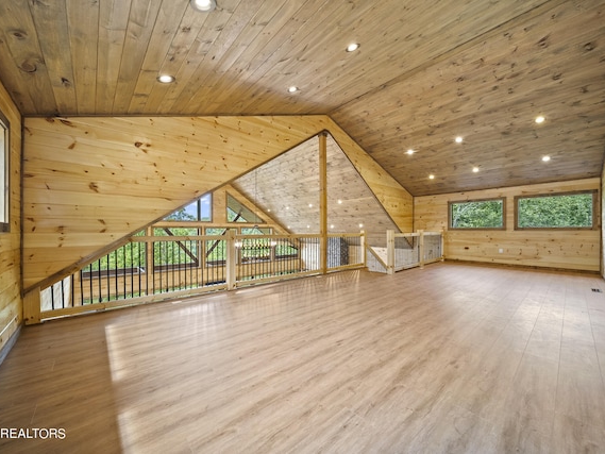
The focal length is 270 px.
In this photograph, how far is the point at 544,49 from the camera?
344 centimetres

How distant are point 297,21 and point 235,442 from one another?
313 centimetres

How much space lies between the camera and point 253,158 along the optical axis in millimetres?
4566

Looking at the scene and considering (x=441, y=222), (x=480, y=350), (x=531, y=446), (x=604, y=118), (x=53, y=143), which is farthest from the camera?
(x=441, y=222)

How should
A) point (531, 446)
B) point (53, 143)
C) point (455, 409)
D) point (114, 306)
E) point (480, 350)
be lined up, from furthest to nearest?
point (114, 306), point (53, 143), point (480, 350), point (455, 409), point (531, 446)

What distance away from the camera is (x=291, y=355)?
2.27 m

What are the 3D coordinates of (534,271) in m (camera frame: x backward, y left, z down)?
(-6.42, -5.61, 1.07)

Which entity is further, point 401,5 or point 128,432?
point 401,5

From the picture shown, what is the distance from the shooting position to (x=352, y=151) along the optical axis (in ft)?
22.1

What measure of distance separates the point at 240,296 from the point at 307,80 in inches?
129

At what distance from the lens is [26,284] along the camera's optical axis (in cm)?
292

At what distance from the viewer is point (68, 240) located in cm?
309

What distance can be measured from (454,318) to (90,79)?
4480 millimetres

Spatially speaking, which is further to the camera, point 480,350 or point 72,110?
point 72,110

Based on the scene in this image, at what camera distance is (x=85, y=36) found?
1964mm

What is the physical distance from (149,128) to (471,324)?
14.9 ft

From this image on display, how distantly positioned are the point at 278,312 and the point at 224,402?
1.76 meters

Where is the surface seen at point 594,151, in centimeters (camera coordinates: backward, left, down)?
(-519, -574, -148)

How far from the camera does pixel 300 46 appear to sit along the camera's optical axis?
2862 millimetres

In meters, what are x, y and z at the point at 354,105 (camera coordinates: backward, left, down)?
(-5.34, -1.04, -2.39)

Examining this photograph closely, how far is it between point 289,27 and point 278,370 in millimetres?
2943

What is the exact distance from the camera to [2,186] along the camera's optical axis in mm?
2442
